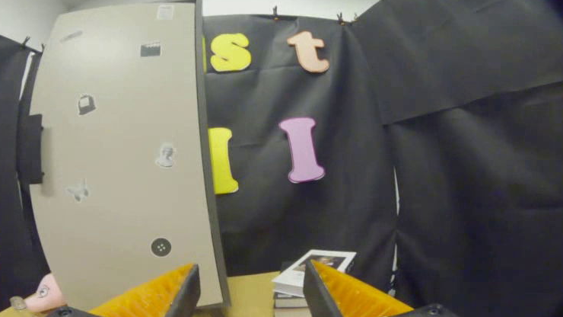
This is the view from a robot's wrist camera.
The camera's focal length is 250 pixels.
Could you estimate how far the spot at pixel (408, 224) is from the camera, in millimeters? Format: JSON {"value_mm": 946}
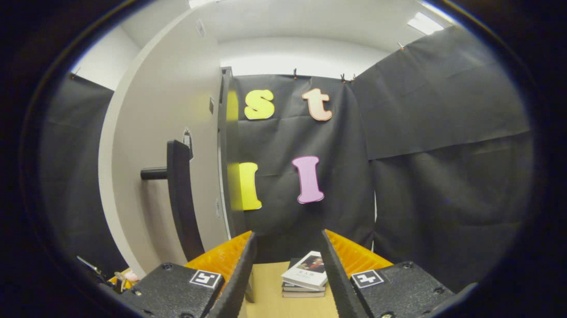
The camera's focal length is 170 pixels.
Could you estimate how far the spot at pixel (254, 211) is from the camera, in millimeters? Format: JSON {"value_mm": 868}
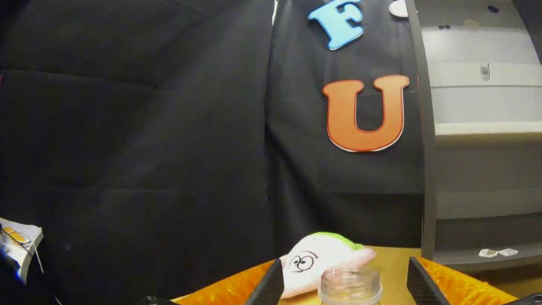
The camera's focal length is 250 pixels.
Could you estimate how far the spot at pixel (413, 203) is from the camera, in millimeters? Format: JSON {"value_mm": 616}
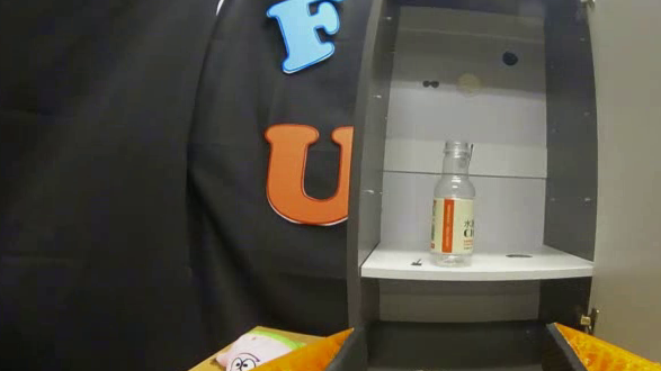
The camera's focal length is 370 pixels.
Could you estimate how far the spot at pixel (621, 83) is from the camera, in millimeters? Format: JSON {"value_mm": 317}
